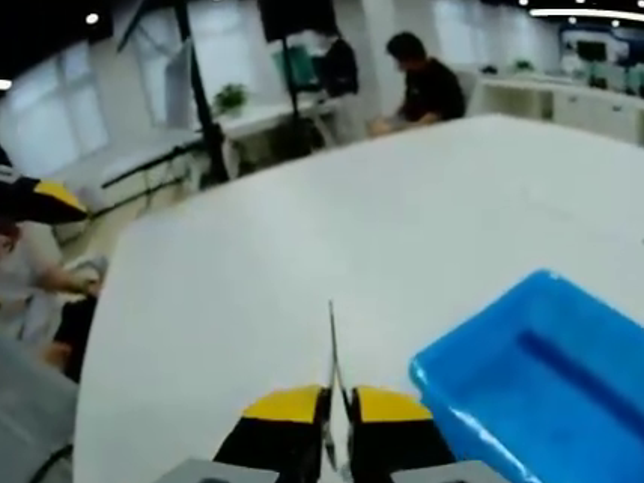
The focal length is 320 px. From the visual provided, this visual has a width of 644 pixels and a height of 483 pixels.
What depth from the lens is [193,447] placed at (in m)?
0.172

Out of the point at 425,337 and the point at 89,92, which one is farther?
the point at 89,92

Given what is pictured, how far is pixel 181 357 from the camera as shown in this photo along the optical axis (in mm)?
252

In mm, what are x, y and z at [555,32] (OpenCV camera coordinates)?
(4409, -3939, 3830)

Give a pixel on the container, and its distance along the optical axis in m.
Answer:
[572, 402], 0.137 m

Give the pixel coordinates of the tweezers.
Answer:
(334, 354)

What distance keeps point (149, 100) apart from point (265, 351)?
4.551 m

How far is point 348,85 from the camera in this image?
229.3 centimetres

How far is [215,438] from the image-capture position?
17.9 cm

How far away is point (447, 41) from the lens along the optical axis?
3938 mm

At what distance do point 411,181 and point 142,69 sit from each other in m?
4.470

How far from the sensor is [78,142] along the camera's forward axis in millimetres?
3371

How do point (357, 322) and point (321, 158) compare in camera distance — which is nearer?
point (357, 322)

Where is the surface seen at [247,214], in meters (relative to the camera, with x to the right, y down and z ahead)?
(-0.123, -0.044, 0.514)

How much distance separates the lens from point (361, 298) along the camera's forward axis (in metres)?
0.283

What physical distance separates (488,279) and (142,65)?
4706 millimetres

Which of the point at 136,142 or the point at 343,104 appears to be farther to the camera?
the point at 136,142

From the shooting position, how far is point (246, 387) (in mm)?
217

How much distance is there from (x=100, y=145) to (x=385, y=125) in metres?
3.938
